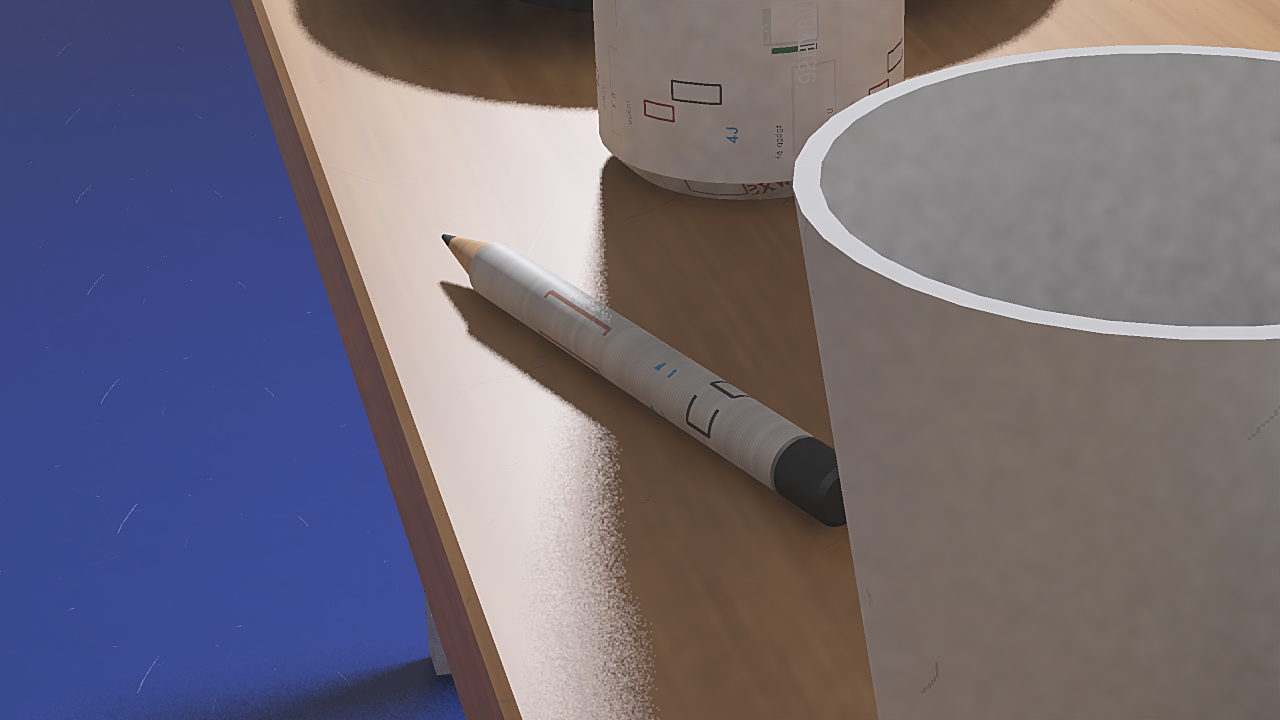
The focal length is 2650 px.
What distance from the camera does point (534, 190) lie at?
0.550m

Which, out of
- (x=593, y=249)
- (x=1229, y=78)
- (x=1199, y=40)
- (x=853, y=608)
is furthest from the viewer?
(x=1199, y=40)

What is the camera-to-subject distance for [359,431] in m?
2.486

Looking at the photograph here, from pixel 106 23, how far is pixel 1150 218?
11.132 ft

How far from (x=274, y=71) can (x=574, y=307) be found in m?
0.190

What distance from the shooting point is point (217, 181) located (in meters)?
3.069

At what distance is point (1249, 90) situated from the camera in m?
0.328

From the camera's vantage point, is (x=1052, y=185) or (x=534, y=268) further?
(x=534, y=268)

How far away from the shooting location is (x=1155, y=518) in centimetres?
26.9

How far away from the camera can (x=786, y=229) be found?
526mm

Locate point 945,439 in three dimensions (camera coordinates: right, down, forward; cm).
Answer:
(3.2, 0.8, 27.7)

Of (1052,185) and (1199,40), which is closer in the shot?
(1052,185)

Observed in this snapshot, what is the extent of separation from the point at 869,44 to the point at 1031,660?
0.263m

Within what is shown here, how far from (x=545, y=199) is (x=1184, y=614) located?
0.287 m

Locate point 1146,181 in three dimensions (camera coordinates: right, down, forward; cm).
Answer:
(6.4, -2.3, 33.5)

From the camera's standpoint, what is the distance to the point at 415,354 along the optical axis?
481mm

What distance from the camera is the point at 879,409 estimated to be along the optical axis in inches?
11.19
